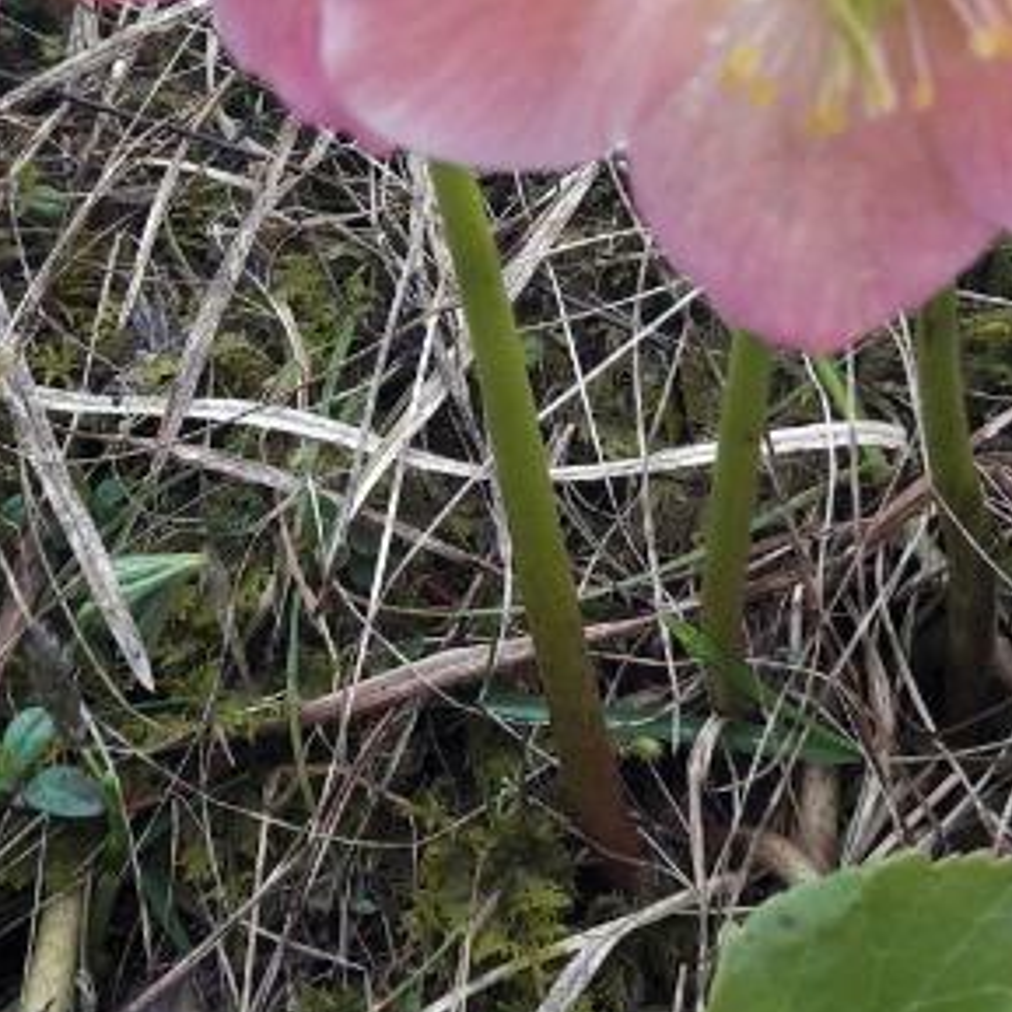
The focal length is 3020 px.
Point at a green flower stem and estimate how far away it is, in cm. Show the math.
Location: (537, 530)
Edge pixels: (453, 173), (628, 880)
Span in pixels = √((628 - 453)² + (880 - 173)²) = 728 px
Real span ≈ 5.9 cm
Distance = focal length · real span / span in pixels = 3020 · 5.9 / 728 = 24.5 cm
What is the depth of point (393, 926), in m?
0.270
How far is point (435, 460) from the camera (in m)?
0.299
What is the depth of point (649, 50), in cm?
21.7
